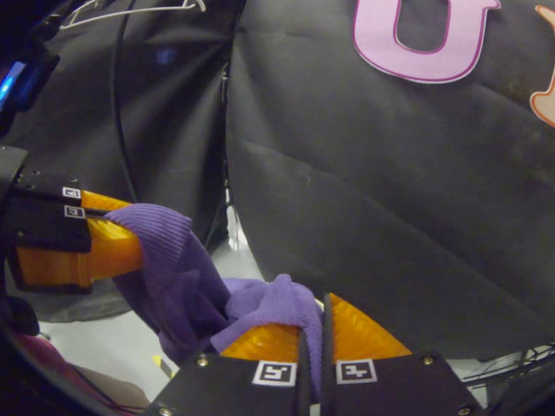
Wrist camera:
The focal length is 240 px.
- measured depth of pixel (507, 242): 27 centimeters
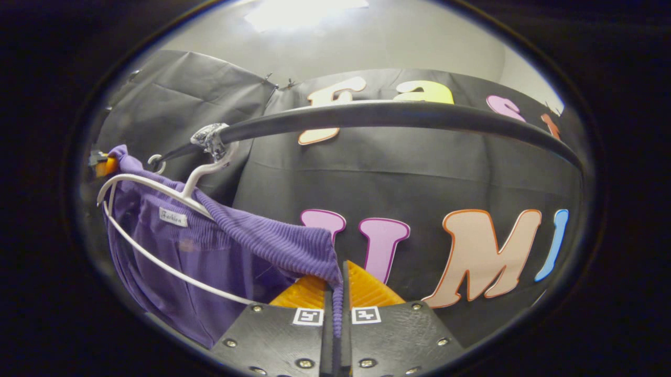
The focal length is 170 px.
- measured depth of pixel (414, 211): 35 centimeters
